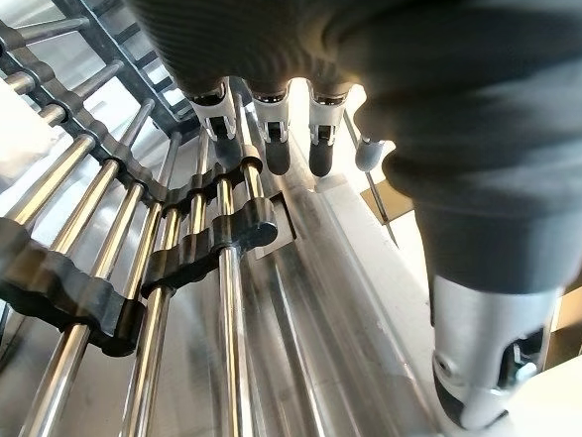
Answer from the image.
Depth to the surface at (505, 202), please. Reply in plain English.
About 54 millimetres.
What's the distance from my viewpoint to the surface at (493, 325)? Reply in plain English.
Roughly 67 millimetres from the viewpoint.
How much distance separates the camera from the surface at (430, 406)? Reply in plain English.
The depth is 106 millimetres.
